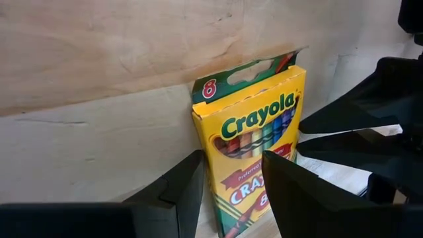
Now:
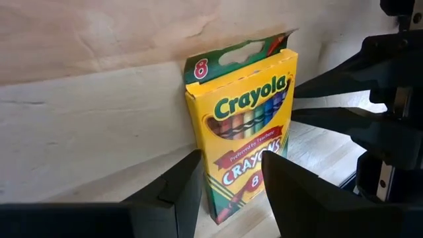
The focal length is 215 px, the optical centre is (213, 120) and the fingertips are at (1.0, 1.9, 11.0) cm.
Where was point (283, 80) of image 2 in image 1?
[291, 97]
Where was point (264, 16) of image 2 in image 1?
[279, 35]
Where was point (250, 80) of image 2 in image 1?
[257, 99]
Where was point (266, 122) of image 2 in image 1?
[275, 140]
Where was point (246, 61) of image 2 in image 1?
[255, 78]
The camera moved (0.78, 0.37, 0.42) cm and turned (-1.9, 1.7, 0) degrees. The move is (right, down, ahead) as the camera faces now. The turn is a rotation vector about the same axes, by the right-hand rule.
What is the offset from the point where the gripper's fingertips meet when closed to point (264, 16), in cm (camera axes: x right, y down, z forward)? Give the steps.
Same point in image 1: (279, 35)
Lens distortion: small
Without the rotation = (279, 35) rotated by (1.9, -1.7, 0) degrees = (273, 27)
Disparity in y = 27 - 16 = 11 px
Pixels from centre = 27 - 120 = -93 px
Depth = (focal length · move down - pixels from centre · move ahead) / disparity = (215 · 0.37 - (-93) · 0.42) / 11 = (79.55 - (-39.06)) / 11 = 118.61 / 11 = 10.8 cm
Right of the camera = (x - centre x) · depth / focal length = (264 - 213) · 10.8 / 215 = 2.6 cm
Down from the camera = (y - centre y) · depth / focal length = (16 - 120) · 10.8 / 215 = -5.2 cm
Offset = (right, down, depth) - fingertips = (2.6, -5.2, 10.8) - (1.0, 1.9, 11.0) = (1.6, -7.1, -0.2) cm
If I closed now, would that point be between the fingertips? no
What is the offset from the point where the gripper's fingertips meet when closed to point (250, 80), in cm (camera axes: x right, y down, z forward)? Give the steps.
Same point in image 1: (257, 99)
Lens distortion: too large to triangulate
Estimated depth ≈ 10.4 cm
Right of the camera = (x - centre x) · depth / focal length = (250 - 213) · 10.4 / 215 = 1.8 cm
Down from the camera = (y - centre y) · depth / focal length = (80 - 120) · 10.4 / 215 = -1.9 cm
Offset = (right, down, depth) - fingertips = (1.8, -1.9, 10.4) - (1.0, 1.9, 11.0) = (0.8, -3.8, -0.6) cm
If I closed now, would that point be between the fingertips? no
